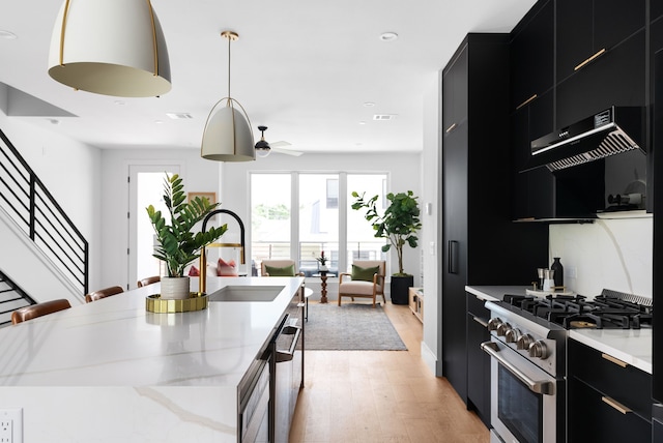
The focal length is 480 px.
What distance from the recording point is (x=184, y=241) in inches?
86.0

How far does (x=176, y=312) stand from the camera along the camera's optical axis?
2.13 meters

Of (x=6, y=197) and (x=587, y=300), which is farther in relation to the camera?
(x=6, y=197)

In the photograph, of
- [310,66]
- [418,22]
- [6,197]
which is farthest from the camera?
[6,197]

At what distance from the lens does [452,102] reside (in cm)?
384

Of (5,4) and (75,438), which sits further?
(5,4)

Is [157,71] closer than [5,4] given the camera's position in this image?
Yes

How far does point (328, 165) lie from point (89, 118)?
417cm

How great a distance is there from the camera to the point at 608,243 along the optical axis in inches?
105

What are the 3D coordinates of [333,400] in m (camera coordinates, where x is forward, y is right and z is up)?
(3.57, 0.01, -1.33)

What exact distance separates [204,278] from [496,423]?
1739 mm

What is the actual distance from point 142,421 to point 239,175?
7.87 metres

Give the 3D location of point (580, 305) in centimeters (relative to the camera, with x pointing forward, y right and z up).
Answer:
(231, 119, -40)

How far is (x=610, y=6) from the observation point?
2117 mm

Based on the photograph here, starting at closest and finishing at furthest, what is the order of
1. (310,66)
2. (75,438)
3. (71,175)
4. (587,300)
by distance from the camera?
(75,438) < (587,300) < (310,66) < (71,175)

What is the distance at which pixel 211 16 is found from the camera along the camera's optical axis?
313cm

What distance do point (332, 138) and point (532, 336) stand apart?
5626mm

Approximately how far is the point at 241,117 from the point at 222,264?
4.70m

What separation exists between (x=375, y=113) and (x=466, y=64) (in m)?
2.39

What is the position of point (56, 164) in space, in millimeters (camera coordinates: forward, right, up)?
(7035, -4020, 840)

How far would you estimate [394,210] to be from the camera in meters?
8.01

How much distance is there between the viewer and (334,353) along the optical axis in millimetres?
4941

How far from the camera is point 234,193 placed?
28.8 ft
